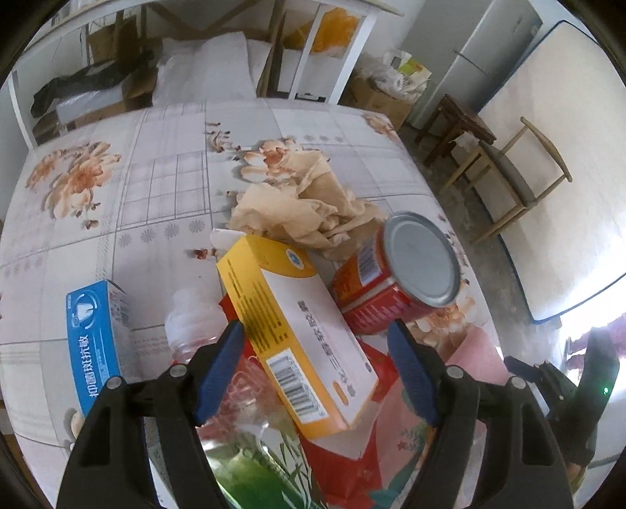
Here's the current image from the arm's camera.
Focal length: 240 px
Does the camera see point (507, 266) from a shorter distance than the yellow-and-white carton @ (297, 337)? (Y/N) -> N.
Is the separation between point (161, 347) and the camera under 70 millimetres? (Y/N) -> N.
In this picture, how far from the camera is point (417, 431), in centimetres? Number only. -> 15.2
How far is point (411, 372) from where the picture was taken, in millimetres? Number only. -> 79
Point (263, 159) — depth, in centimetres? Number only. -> 25.7
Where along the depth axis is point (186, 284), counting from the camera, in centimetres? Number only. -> 17.4
